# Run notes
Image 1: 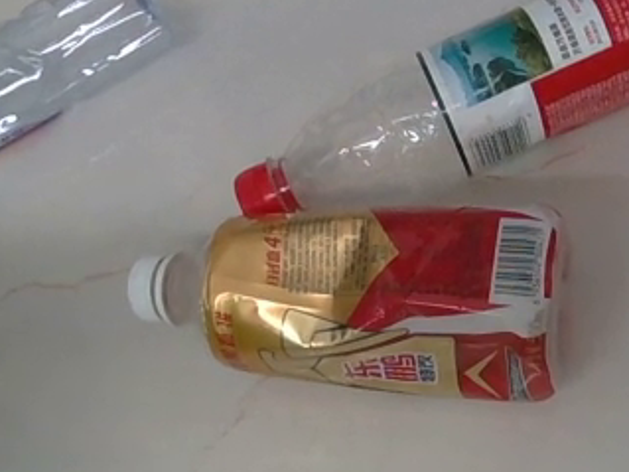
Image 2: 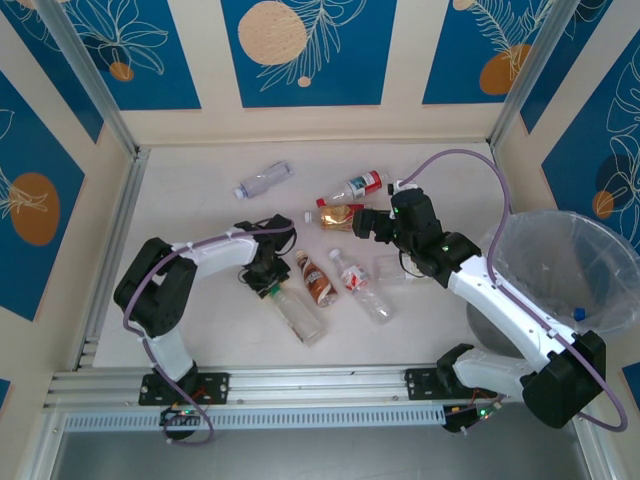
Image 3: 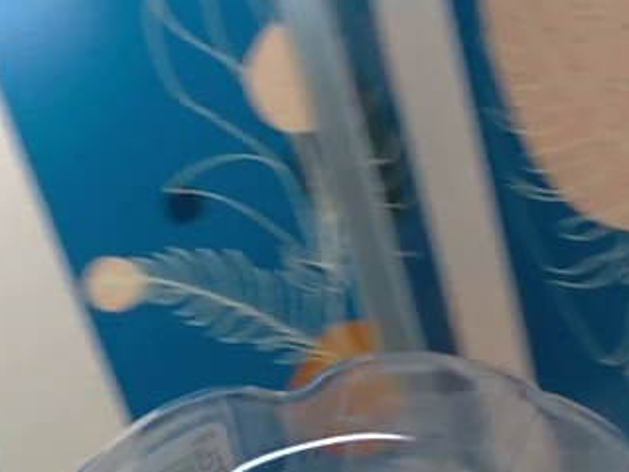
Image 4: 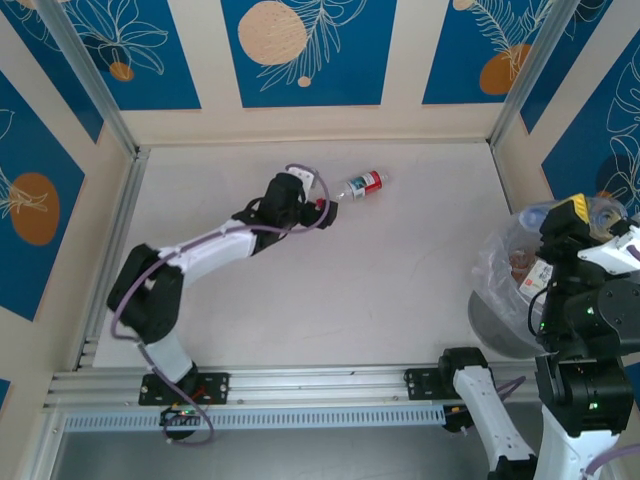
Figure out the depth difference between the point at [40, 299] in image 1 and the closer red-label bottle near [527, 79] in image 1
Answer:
Approximately 10.2 cm
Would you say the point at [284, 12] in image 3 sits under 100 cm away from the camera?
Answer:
Yes
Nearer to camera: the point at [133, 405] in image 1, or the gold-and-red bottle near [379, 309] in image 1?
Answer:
The gold-and-red bottle near [379, 309] in image 1
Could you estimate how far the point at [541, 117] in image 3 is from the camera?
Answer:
Approximately 44.7 cm
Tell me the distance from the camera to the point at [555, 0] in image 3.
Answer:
Approximately 40.5 cm
